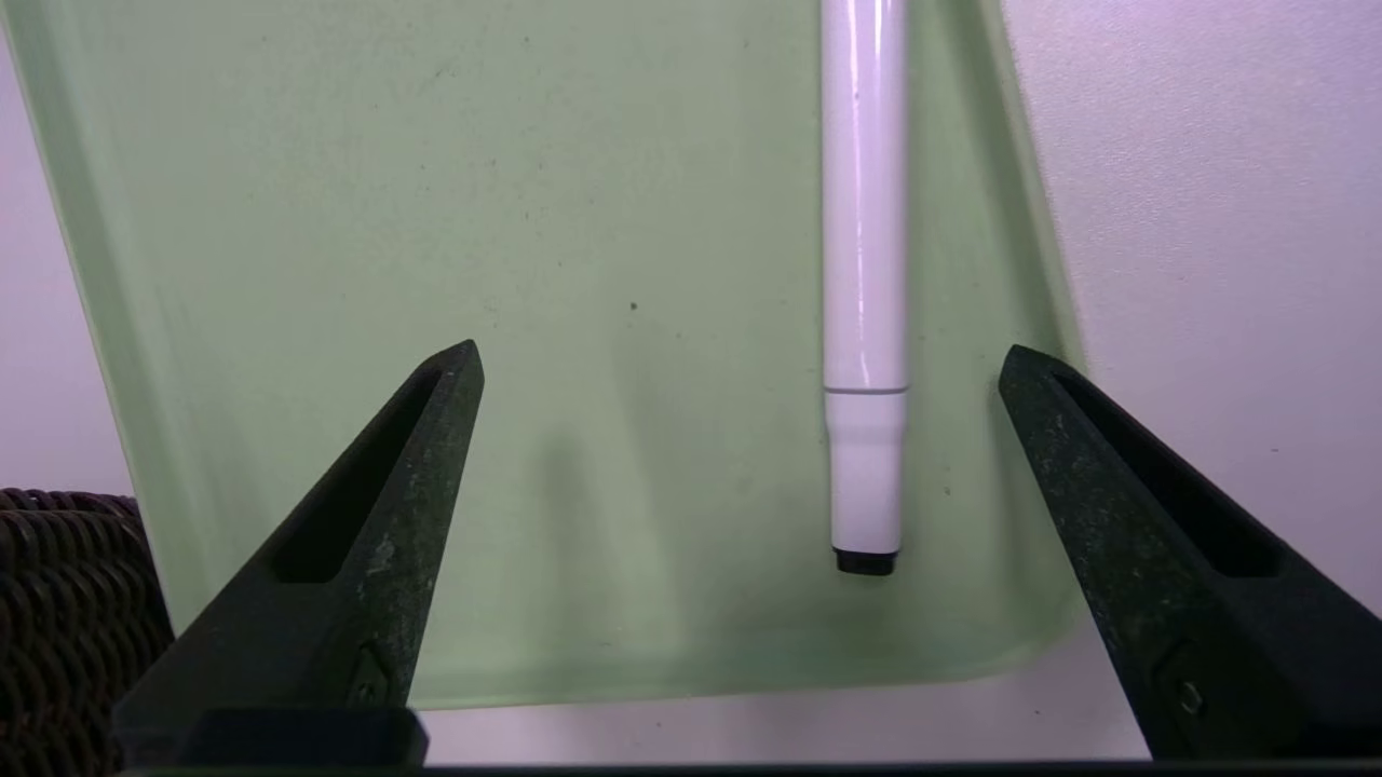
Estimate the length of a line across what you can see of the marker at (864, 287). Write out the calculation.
Actual size ≈ 1.5 cm
Edge pixels: (824, 287), (906, 287)
Size in the image = 906 - 824 = 82 px
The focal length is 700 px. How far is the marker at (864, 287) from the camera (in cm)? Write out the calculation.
Distance from the camera = focal length × actual size / size in the image = 700 × 1.5 / 82 = 12.8 cm
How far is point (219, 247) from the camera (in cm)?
20.8
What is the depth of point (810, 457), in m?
0.15
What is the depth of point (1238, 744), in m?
0.07
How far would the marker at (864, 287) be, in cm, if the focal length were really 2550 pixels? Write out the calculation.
Distance from the camera = focal length × actual size / size in the image = 2550 × 1.5 / 82 = 46.6 cm
